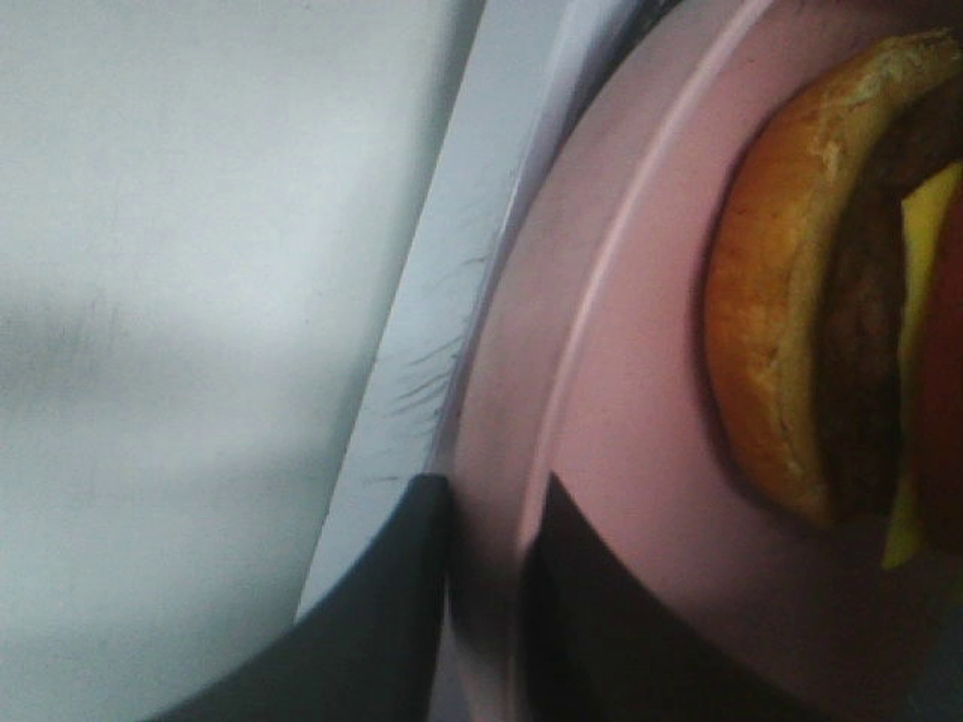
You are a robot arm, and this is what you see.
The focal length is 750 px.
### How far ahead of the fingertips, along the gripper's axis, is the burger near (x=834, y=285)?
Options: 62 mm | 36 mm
36 mm

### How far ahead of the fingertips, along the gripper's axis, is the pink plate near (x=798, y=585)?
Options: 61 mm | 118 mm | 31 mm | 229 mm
61 mm

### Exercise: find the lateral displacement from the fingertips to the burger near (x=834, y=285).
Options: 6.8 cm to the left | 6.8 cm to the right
6.8 cm to the right

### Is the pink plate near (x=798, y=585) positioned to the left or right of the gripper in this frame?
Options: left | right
right

